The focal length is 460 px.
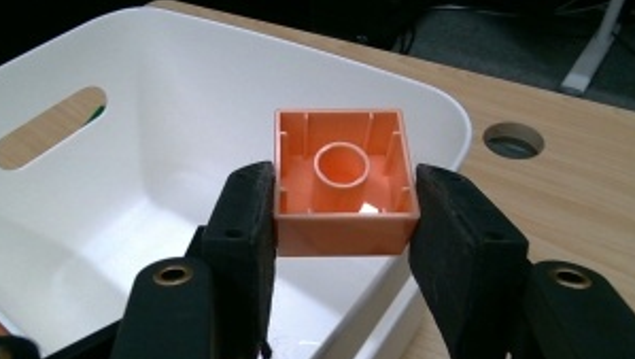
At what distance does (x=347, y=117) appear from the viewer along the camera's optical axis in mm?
115

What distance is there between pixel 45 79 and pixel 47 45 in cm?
2.1

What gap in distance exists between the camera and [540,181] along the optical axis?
0.37m

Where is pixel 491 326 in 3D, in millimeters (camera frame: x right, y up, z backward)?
(29, -25, -78)

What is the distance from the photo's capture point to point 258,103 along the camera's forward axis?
0.30m

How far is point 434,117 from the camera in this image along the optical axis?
0.22 metres

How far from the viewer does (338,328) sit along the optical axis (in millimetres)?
135

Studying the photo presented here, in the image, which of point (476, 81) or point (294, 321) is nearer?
point (294, 321)

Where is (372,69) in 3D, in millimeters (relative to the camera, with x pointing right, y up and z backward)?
(27, 54, -228)

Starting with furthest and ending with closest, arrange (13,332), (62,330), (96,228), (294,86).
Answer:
(96,228)
(62,330)
(294,86)
(13,332)

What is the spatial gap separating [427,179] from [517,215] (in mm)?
277

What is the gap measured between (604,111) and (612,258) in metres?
0.17

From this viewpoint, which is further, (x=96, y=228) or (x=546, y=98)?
(x=546, y=98)

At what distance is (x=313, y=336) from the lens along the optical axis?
28.3cm

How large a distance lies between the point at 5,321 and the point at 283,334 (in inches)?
6.87

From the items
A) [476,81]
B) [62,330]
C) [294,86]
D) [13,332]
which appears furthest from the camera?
[476,81]

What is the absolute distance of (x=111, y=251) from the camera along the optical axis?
0.35 m

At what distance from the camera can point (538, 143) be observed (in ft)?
1.34

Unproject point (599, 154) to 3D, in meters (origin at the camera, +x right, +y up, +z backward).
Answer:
(0.231, 0.021, -0.381)

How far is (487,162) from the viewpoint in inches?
15.14

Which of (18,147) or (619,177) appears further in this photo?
(18,147)

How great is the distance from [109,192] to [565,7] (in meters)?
1.91
